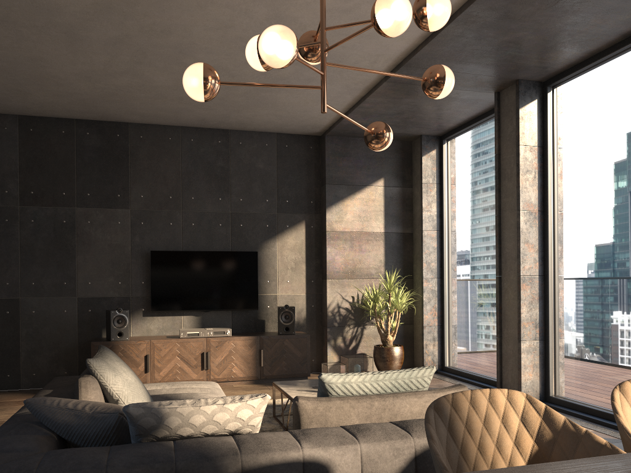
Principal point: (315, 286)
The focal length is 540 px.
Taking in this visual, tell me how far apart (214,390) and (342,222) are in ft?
11.3

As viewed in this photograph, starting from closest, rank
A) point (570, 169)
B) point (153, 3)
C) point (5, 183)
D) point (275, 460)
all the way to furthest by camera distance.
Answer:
point (275, 460)
point (153, 3)
point (570, 169)
point (5, 183)

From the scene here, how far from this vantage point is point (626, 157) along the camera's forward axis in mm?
4210

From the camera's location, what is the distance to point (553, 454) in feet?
5.02

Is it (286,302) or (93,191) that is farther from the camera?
(286,302)

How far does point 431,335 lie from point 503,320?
1627 mm

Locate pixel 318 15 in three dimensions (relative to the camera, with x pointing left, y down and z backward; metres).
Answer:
(-0.02, -1.93, -3.87)

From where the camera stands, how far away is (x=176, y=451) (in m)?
1.82

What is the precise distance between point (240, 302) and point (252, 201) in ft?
4.18

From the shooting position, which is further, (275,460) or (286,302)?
(286,302)

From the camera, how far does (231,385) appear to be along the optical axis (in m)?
6.16

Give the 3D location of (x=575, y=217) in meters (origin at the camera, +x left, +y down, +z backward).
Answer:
(-2.26, -0.60, -4.73)

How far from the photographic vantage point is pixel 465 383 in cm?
616

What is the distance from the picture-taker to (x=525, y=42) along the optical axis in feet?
13.9

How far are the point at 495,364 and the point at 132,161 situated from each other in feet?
15.5

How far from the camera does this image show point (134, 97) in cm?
552

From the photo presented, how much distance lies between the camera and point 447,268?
6.84 metres

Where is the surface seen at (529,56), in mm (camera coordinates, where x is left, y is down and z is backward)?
(-1762, -1899, -4490)

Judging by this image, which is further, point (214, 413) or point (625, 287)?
point (625, 287)

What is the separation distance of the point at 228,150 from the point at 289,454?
17.7ft

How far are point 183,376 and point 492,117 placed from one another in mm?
4411

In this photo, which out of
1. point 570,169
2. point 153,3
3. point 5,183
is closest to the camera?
point 153,3

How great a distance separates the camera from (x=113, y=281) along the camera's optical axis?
631 centimetres
